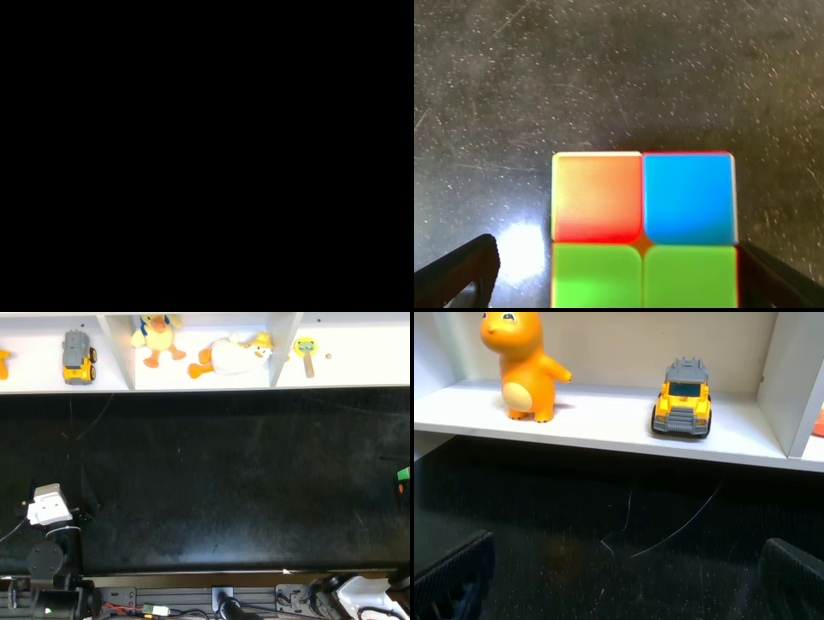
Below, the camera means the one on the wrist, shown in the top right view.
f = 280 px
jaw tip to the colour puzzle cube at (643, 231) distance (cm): 2.8
